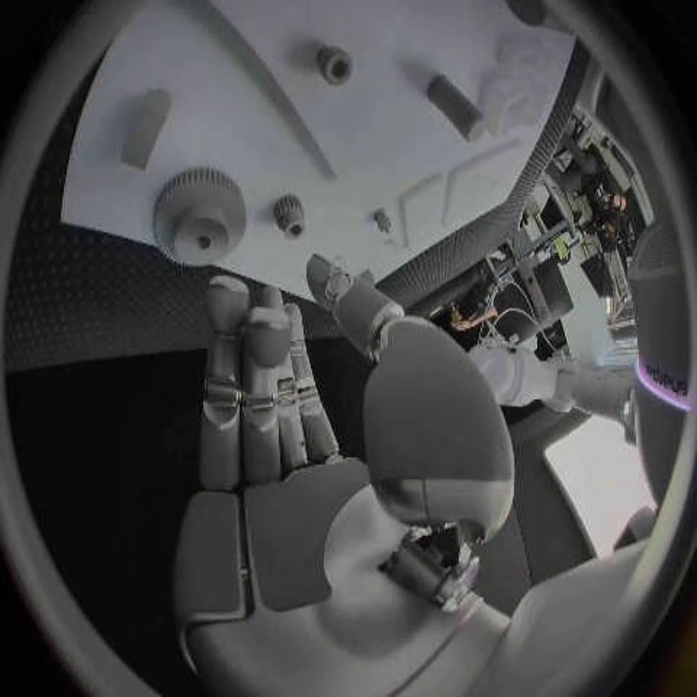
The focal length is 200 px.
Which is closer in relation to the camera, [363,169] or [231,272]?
[363,169]

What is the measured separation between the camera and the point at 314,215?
0.506 ft

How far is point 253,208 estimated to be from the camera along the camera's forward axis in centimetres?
11.9

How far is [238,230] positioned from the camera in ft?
0.371

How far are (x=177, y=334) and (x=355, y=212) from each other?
0.234 m

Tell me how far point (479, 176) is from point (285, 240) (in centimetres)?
24.3

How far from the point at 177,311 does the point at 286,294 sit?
13.5cm

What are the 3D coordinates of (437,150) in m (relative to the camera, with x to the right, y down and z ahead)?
(0.084, -0.139, 0.126)

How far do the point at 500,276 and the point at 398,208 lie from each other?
123.3 cm

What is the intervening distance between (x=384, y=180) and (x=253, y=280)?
151mm

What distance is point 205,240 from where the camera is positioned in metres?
0.098

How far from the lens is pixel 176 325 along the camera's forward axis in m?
0.177

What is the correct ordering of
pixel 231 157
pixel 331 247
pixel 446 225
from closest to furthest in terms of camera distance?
1. pixel 231 157
2. pixel 331 247
3. pixel 446 225

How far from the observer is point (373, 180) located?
14.3 cm

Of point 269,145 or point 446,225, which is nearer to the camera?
point 269,145

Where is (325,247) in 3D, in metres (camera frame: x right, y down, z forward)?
(-0.018, -0.088, 0.202)

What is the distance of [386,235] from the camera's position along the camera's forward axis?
22.9 cm

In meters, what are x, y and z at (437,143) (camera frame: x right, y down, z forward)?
(0.081, -0.139, 0.119)

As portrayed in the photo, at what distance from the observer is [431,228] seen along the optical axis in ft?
0.826

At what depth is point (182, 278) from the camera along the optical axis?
0.135 meters

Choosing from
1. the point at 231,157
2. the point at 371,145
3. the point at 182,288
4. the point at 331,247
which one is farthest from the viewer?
the point at 331,247

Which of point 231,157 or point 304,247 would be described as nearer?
point 231,157

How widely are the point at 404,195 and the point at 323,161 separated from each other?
10.0 centimetres
